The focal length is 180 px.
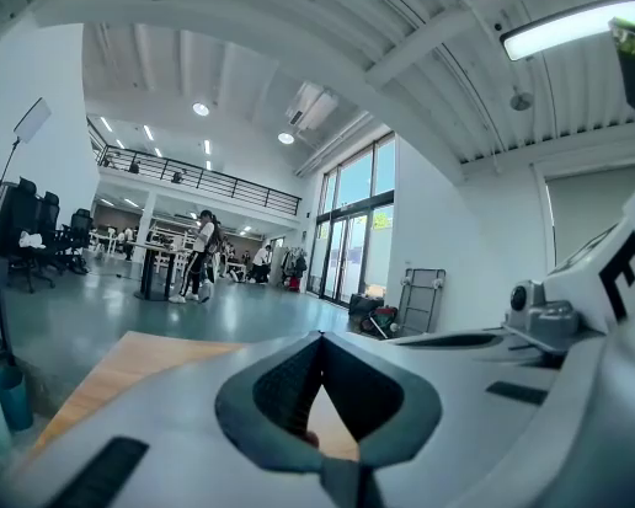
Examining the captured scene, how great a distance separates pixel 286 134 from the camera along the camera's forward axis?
17.654 feet

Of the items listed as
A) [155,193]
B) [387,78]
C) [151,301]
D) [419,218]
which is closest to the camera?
[387,78]

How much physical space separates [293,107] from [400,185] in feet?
12.416

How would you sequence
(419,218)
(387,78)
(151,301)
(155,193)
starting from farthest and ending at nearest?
1. (155,193)
2. (419,218)
3. (151,301)
4. (387,78)

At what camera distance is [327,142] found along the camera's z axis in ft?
17.384

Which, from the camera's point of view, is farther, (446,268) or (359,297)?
(359,297)

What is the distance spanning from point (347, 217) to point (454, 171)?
326.5cm

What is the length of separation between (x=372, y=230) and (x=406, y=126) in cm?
293.3

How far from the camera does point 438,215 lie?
2.639 m

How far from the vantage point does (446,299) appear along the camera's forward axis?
2.363 m

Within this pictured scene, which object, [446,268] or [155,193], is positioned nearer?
[446,268]

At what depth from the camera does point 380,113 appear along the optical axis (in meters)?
1.483

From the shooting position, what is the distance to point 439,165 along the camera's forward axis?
2048 millimetres

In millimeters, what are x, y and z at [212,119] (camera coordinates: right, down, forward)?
(-3862, -4821, 5246)

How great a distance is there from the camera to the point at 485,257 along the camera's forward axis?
6.488 ft

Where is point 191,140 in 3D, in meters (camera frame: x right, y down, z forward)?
(-4.542, -3.979, 5.197)

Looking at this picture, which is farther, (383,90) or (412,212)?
(412,212)

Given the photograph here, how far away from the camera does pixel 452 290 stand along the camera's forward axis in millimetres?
2311

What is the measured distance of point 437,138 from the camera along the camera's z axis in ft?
5.932

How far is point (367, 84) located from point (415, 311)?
9.861 feet

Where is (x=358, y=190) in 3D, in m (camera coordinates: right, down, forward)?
(1.162, -1.795, 4.956)

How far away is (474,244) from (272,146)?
7.126 m

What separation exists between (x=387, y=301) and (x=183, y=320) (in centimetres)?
321.5
